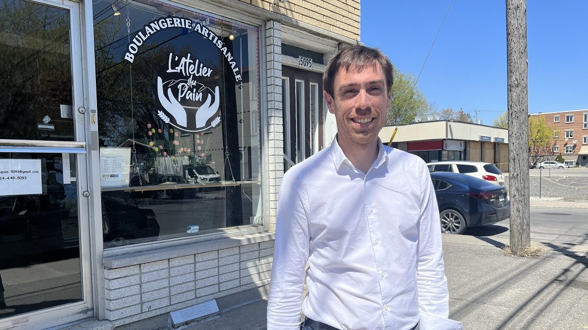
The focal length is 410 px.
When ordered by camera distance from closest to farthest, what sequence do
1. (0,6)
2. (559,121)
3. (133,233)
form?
(0,6)
(133,233)
(559,121)

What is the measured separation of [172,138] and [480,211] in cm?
750

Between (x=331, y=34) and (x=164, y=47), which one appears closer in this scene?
(x=164, y=47)

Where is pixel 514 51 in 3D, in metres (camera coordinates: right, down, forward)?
(3.74, -1.93, 6.96)

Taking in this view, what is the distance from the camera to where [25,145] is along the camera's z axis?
3541mm

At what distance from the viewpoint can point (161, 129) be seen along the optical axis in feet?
15.1

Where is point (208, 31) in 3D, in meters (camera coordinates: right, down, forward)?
(-1.05, -1.63, 5.02)

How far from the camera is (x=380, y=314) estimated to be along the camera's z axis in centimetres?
167

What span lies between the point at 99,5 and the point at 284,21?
89.9 inches

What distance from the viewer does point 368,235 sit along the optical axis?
1730 mm

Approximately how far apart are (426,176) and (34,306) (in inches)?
140

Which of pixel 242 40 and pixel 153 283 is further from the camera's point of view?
pixel 242 40

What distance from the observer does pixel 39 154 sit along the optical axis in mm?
3635

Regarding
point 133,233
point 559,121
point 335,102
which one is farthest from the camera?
point 559,121

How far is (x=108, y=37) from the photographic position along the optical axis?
4203mm

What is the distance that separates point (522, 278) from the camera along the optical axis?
576cm

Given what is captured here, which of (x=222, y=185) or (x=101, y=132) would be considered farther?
(x=222, y=185)

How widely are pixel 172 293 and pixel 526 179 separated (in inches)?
235

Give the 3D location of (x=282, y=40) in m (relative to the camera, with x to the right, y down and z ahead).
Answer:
(-0.16, -1.77, 5.84)

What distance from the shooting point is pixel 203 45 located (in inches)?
197

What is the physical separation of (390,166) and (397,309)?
614mm

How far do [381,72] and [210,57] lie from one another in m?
3.70

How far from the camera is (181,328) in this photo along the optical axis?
4.09 m
